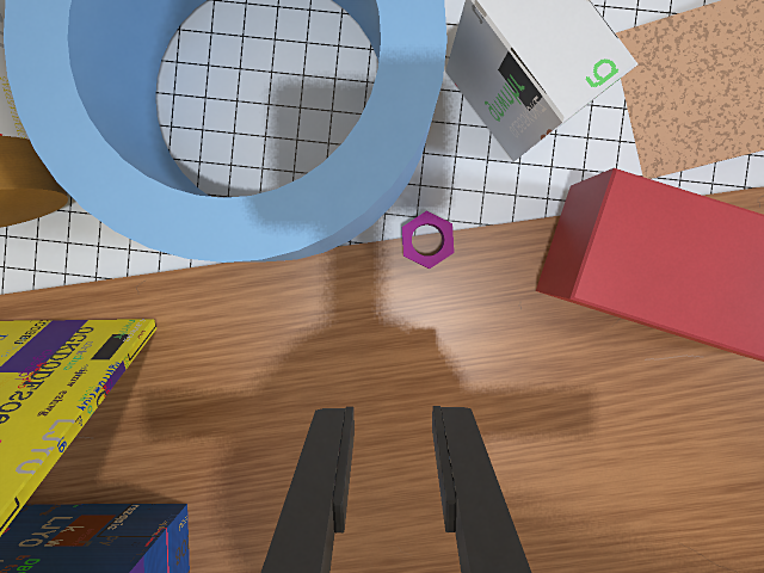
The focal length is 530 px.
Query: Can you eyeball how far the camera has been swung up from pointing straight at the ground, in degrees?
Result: 3
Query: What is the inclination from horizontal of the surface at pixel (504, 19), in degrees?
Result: 0
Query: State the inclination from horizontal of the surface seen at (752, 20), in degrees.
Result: 9
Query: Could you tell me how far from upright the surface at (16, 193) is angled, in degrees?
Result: 0
